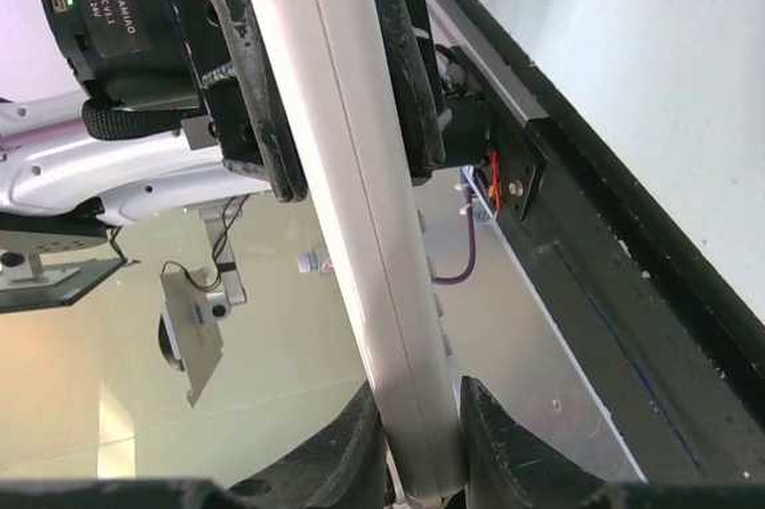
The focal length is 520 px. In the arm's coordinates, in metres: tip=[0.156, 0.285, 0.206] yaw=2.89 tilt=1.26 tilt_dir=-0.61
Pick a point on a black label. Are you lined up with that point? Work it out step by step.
Black label: at (113, 16)
Where the gripper would land if it went straight down: right of the picture
Offset right in the picture ~ -0.139 m
Offset up in the picture ~ 0.090 m
Picture right, in the arm's axes = (cos(yaw), sin(yaw)) = (cos(2.89), sin(2.89)) = (-0.969, 0.249)
Picture up, in the arm's axes = (-sin(yaw), cos(yaw)) = (-0.249, -0.969)
Move = offset right * picture right + offset up * picture up = -0.139 * (-0.969, 0.249) + 0.090 * (-0.249, -0.969) = (0.112, -0.122) m
New position = tip + move = (0.156, 0.285) + (0.112, -0.122) = (0.268, 0.163) m
Length of the move = sqrt(0.112**2 + (-0.122)**2) = 0.166 m
Lined up (within 0.02 m)? 0.166 >= 0.02, so no
